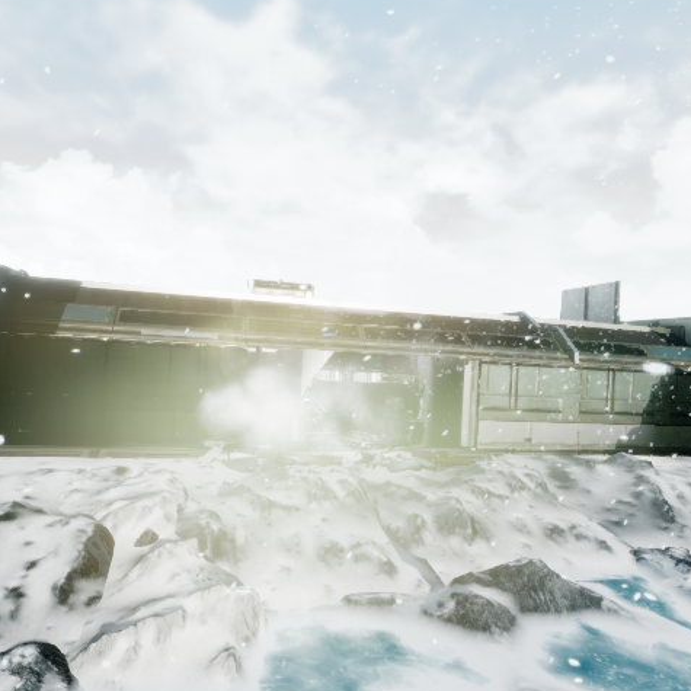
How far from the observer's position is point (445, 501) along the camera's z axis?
9.52m

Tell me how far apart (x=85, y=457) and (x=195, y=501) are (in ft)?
13.9

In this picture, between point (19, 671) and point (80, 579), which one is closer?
point (19, 671)

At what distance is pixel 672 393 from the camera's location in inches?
669

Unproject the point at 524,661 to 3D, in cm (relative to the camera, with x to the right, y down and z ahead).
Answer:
(227, 409, 620)

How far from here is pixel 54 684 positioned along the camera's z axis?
4.57 meters

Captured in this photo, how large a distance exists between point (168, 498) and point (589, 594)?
7.06m

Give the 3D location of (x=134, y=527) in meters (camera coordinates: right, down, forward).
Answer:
(-3.42, 2.95, 7.15)

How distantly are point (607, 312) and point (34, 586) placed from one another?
83.1 feet

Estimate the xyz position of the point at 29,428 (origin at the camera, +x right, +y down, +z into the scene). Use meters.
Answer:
(-7.94, 2.11, 10.91)

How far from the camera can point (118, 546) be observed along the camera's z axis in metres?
6.87

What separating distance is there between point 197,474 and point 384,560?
15.7 feet

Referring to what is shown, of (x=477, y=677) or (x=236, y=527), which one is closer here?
(x=477, y=677)

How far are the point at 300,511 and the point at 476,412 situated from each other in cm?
801

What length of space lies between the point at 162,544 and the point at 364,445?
24.5 feet

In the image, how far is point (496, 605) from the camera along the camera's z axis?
6.97 meters

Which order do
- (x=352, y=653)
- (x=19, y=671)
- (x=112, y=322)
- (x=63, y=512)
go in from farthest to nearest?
(x=112, y=322) > (x=63, y=512) > (x=352, y=653) > (x=19, y=671)

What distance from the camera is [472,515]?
920cm

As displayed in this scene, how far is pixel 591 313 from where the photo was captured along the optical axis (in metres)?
25.0

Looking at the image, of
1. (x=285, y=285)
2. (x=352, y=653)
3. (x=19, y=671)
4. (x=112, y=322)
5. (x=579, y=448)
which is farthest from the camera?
(x=285, y=285)

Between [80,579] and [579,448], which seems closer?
[80,579]

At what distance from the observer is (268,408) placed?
1295cm

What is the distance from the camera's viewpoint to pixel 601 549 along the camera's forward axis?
31.7ft
